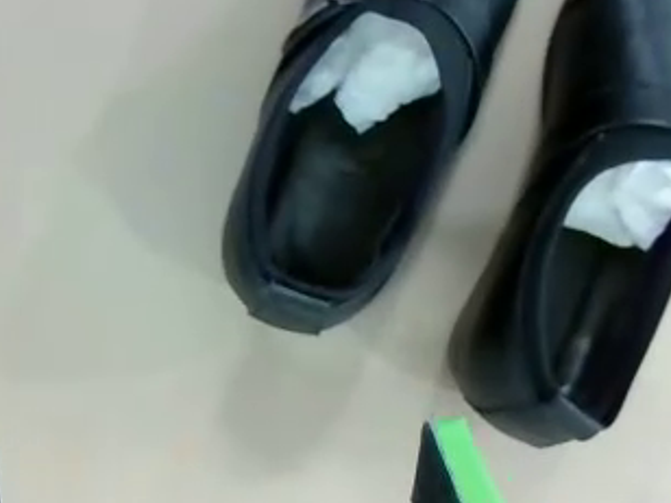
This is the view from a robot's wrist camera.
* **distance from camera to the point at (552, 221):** 11.6 in
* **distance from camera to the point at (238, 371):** 14.4 in
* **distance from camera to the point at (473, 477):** 4.7 in
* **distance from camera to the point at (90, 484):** 14.2 in
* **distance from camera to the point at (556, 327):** 12.0 in
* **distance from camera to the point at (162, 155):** 14.2 in
